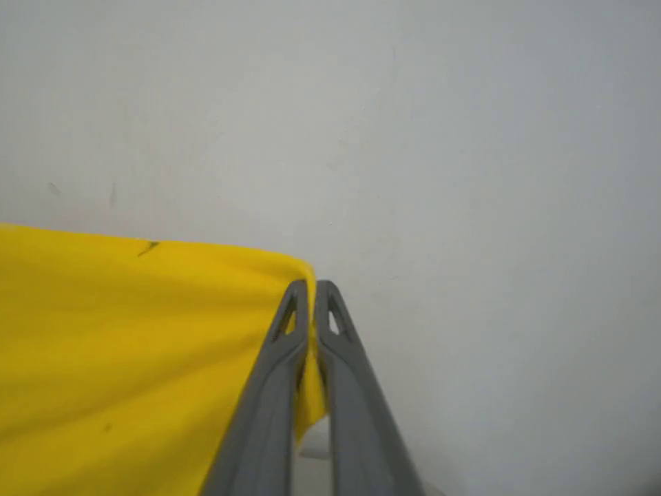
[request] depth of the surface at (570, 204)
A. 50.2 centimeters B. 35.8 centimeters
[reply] B
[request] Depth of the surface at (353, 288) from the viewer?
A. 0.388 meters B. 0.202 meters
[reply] A
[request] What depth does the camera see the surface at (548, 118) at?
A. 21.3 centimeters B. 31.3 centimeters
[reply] B
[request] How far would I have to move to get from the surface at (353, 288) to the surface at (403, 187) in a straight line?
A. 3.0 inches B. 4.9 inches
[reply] B
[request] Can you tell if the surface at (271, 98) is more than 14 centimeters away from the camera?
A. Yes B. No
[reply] A
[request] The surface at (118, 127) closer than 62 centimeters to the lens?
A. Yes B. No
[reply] A
